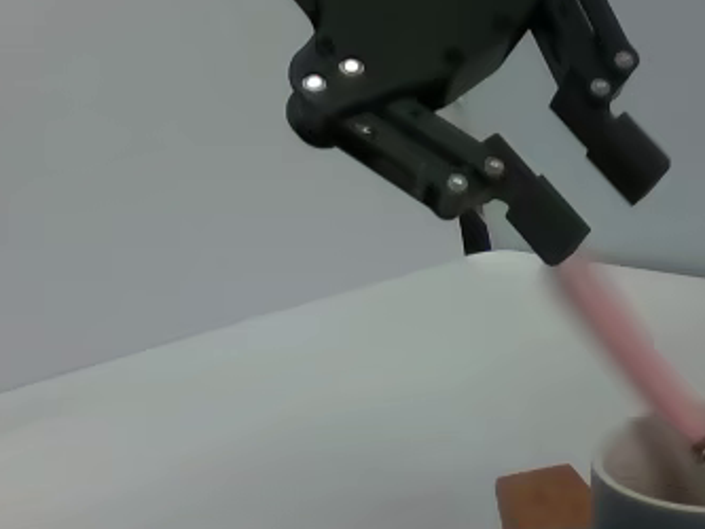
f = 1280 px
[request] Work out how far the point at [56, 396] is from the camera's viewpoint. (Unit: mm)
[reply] 837mm.
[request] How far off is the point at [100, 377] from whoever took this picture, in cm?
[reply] 87cm.
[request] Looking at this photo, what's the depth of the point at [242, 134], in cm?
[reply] 94cm.
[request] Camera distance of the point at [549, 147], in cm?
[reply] 94cm.
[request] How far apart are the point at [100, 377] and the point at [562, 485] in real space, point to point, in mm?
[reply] 478mm.
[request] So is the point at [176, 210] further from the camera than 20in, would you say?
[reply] Yes.
